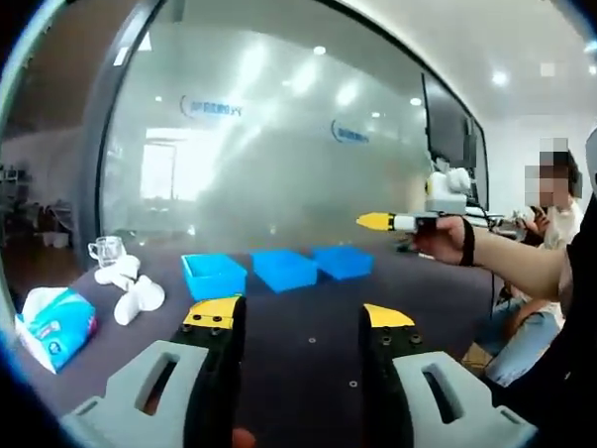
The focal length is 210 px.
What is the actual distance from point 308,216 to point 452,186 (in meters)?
0.64

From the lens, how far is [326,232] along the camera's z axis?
0.91 m

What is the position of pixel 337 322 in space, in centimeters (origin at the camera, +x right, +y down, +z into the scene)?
(6.3, 16.5, 32.0)

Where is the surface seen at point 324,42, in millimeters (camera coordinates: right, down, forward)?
(131, -953, 793)

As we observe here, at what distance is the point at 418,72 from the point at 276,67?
4.374 feet

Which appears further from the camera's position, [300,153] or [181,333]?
[300,153]

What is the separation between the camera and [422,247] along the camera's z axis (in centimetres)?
30.4

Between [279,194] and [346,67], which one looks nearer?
[279,194]

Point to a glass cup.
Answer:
(107, 249)

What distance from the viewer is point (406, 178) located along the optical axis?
3.744 feet

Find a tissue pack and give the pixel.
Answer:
[54, 323]

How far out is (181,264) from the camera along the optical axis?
1.885 feet

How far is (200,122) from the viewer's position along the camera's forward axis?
628 mm

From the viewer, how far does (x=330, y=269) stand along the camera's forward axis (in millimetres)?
556

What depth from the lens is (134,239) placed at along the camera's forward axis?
1.879ft

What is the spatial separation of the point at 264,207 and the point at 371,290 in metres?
0.49

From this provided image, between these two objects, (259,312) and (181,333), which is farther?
(259,312)

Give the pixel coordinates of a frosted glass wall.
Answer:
(277, 140)

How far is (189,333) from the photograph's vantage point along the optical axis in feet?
0.23

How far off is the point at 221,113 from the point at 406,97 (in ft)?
3.98

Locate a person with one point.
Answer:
[559,214]
